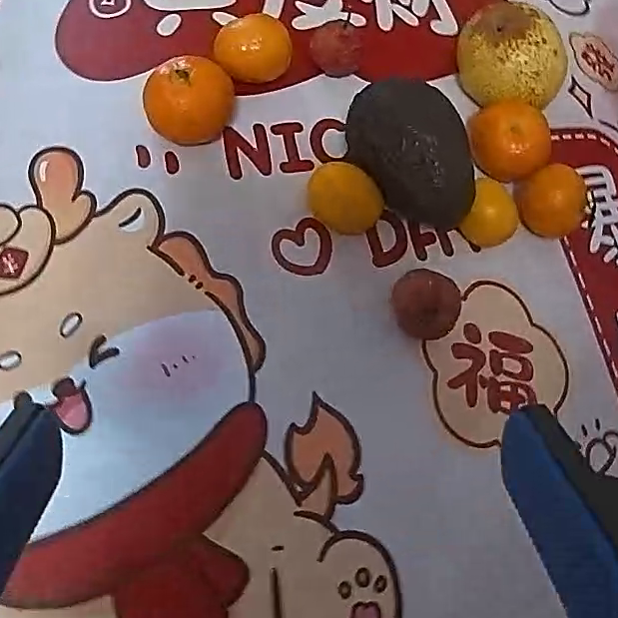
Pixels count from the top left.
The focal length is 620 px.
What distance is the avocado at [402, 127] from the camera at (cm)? Approx. 27.4 centimetres
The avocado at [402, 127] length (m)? Approx. 0.076 metres
